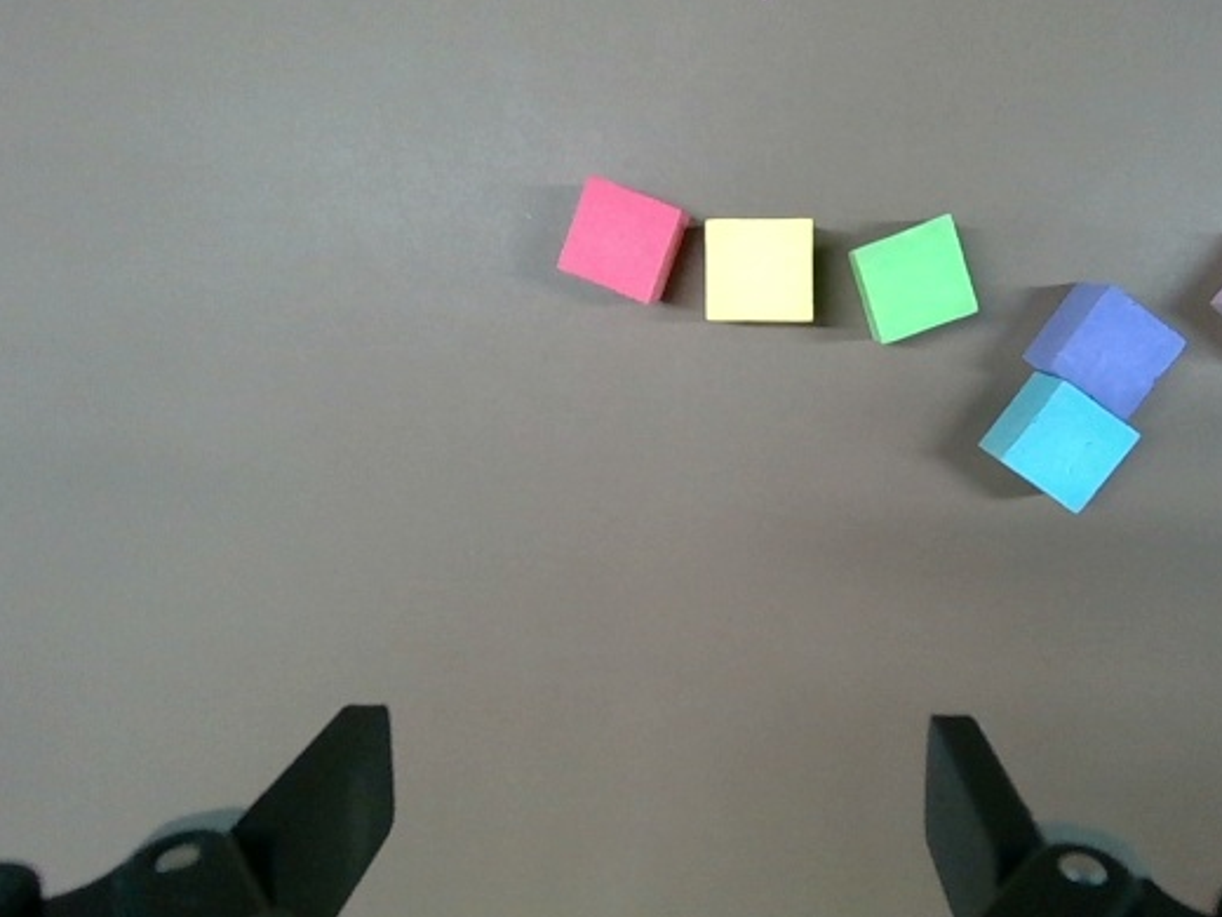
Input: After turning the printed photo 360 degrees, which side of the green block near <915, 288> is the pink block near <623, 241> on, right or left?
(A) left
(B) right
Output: (A) left
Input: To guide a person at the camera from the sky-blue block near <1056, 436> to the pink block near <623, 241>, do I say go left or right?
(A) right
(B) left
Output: (B) left
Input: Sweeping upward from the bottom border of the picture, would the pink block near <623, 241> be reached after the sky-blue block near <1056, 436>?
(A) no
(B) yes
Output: (B) yes
